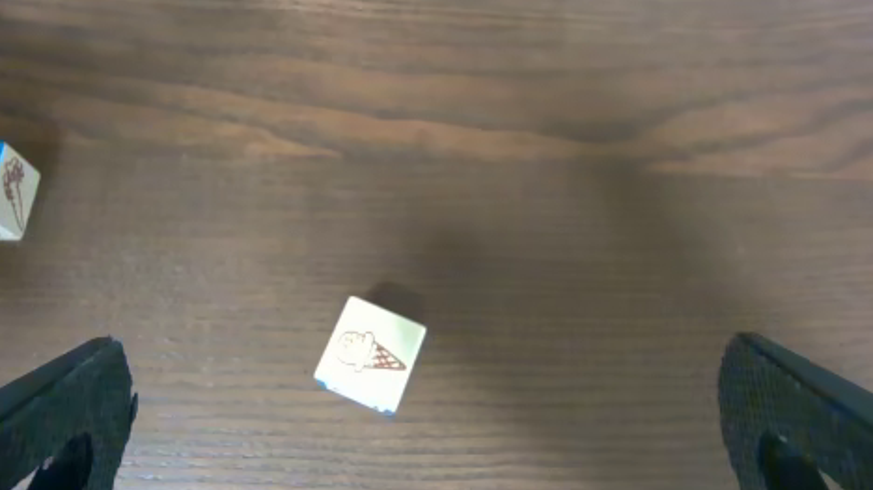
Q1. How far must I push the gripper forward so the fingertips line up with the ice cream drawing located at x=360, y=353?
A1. 9.0 centimetres or so.

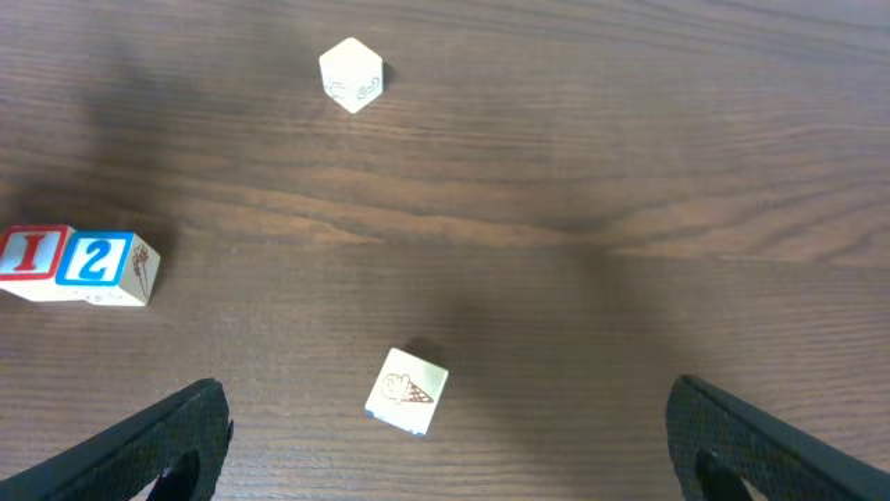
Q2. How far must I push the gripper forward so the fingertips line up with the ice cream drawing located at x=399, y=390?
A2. 9.0 centimetres or so.

